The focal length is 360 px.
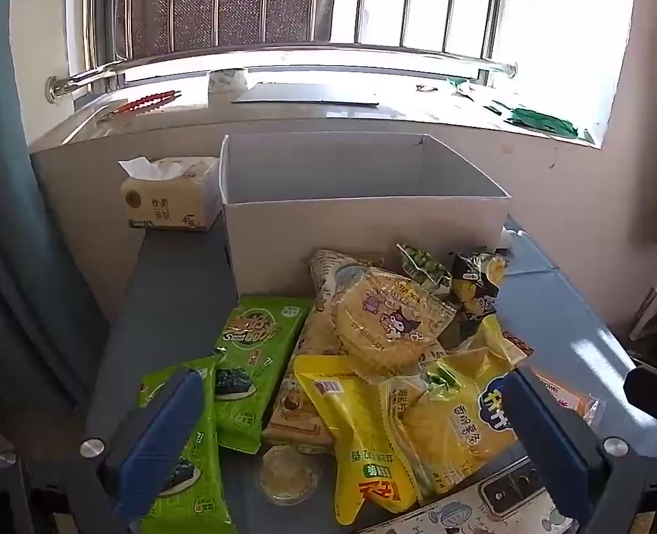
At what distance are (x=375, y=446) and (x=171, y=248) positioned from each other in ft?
1.206

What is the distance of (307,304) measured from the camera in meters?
0.320

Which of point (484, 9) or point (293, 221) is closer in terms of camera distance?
point (293, 221)

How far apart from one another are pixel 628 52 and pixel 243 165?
2.670 ft

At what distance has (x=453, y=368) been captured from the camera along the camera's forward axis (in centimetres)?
23.0

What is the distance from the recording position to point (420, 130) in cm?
56.8

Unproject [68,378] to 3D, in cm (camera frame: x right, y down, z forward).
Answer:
(-58.1, 24.4, 62.3)

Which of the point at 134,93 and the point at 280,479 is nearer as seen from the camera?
the point at 280,479

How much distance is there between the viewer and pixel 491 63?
0.880 metres

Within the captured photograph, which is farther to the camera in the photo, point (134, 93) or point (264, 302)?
point (134, 93)

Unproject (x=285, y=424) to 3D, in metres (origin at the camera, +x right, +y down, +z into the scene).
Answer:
(-0.032, 0.112, 0.240)

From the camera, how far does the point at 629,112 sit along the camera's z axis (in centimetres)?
55.2

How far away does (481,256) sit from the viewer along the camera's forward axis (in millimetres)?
327

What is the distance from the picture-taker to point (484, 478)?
0.228 metres

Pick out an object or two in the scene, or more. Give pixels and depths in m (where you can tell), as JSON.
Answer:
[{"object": "open white box", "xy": [363, 216], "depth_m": 0.330}, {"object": "tissue pack", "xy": [169, 202], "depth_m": 0.453}, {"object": "round cracker pack", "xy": [386, 317], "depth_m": 0.267}, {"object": "window sill", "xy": [303, 111]}, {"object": "blue-grey table", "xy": [175, 281], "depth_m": 0.400}]

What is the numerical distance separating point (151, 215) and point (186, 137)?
14.6 centimetres

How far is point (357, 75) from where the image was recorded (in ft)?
3.060

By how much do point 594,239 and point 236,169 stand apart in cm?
88.7
